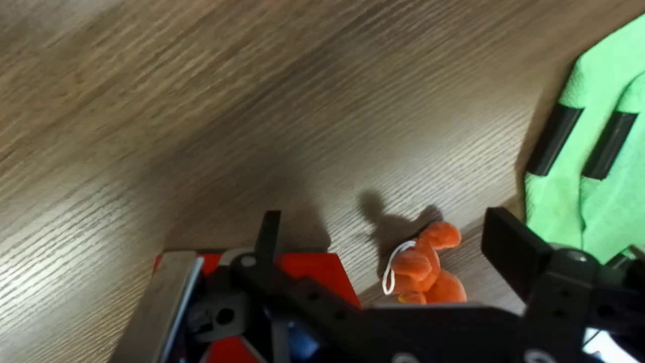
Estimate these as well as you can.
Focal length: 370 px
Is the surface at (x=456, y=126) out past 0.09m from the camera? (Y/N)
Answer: Y
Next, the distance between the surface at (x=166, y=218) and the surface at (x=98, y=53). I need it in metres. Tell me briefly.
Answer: The straight-line distance between the surface at (x=166, y=218) and the surface at (x=98, y=53) is 0.093m.
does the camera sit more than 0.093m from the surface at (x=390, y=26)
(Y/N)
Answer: Y
